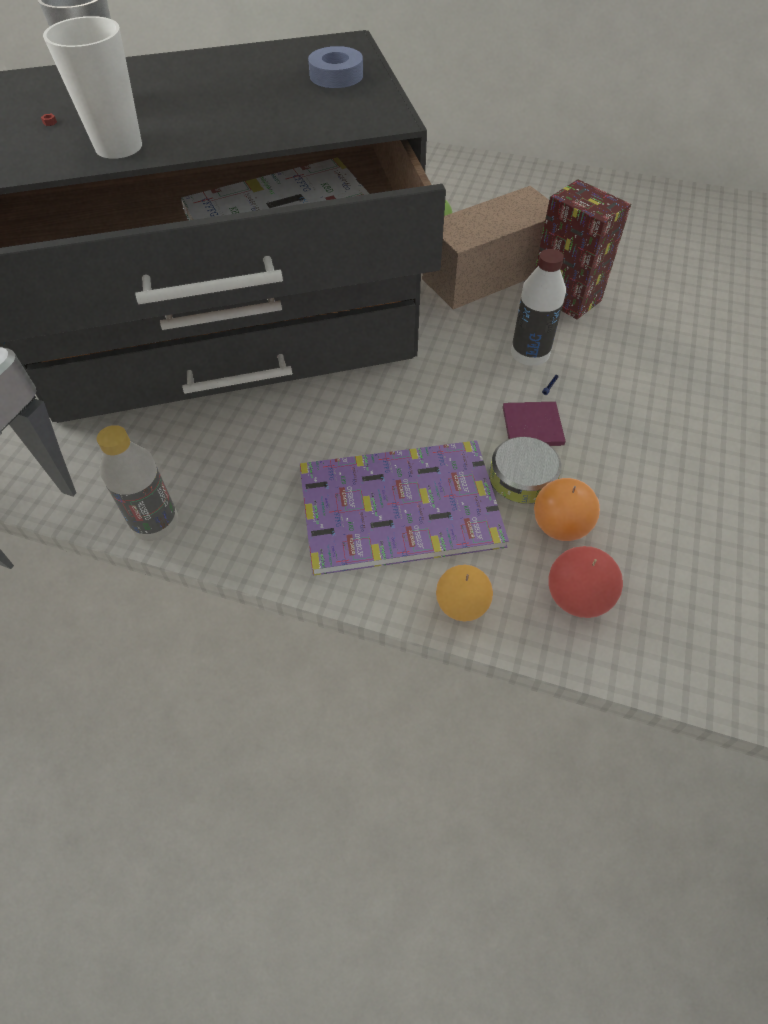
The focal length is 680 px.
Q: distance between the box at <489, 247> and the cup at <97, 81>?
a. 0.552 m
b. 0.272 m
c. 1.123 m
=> a.
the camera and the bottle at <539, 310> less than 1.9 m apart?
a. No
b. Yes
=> b.
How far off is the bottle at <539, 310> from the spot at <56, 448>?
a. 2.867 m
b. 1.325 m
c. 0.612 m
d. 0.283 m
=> c.
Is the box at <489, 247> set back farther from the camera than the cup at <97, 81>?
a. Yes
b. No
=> a.
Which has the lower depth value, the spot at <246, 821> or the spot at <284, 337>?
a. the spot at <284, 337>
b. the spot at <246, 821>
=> a.
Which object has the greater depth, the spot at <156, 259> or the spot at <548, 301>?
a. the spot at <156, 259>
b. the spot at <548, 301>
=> b.
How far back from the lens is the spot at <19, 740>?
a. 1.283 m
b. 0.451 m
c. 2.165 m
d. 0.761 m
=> a.
